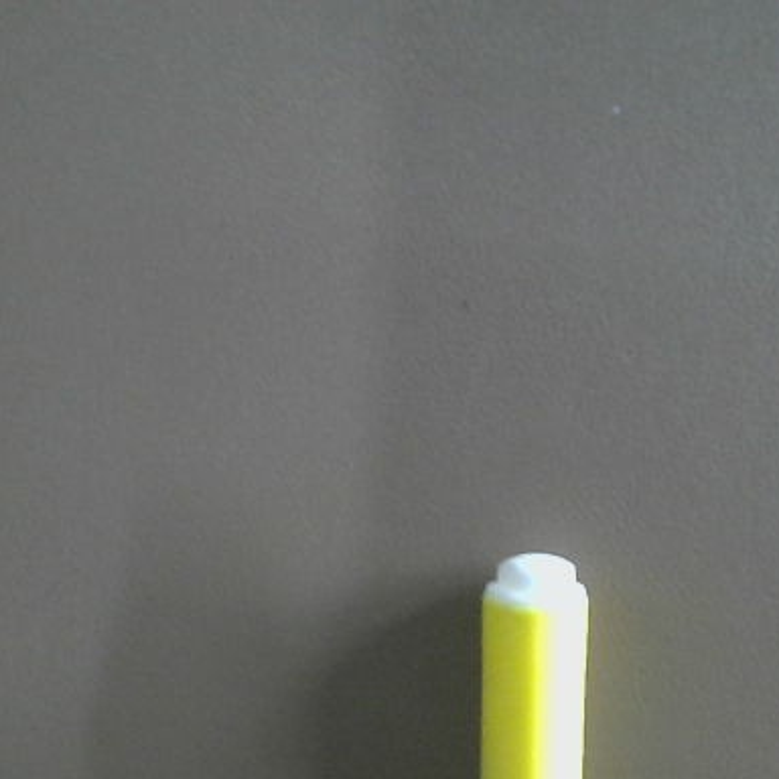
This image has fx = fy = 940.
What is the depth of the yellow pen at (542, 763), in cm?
14.2
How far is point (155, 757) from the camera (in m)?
0.154
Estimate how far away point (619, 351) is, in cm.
15.0
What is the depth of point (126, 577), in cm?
15.2
